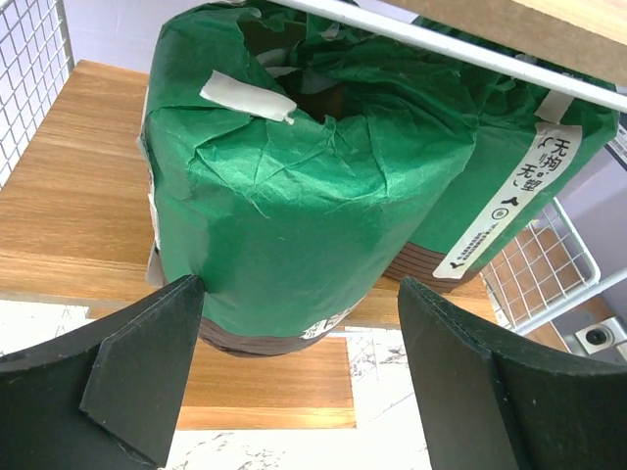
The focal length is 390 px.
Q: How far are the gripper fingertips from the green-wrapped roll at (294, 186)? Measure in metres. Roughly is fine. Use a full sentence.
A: The distance separating the green-wrapped roll at (294, 186) from the fingertips is 0.06 metres.
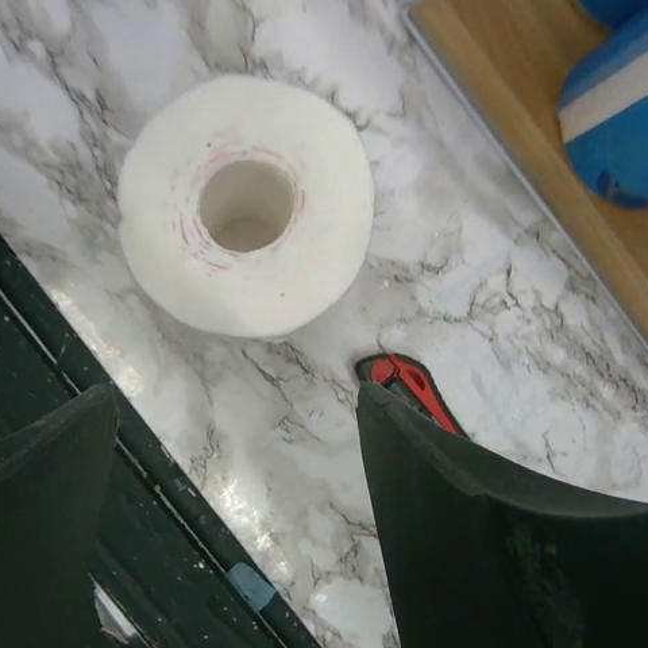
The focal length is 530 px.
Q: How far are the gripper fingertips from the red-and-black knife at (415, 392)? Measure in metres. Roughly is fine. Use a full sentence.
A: The distance separating the red-and-black knife at (415, 392) from the fingertips is 0.20 metres.
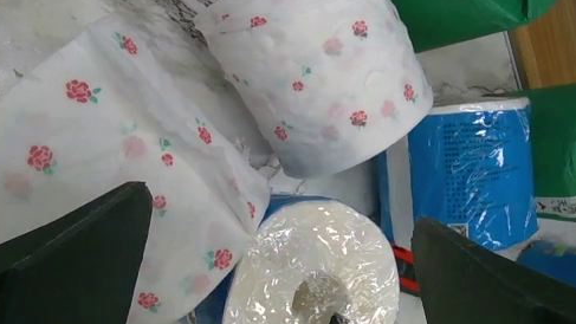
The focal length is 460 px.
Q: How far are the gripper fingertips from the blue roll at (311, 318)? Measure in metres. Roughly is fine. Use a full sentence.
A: The distance separating the blue roll at (311, 318) from the fingertips is 0.11 metres.
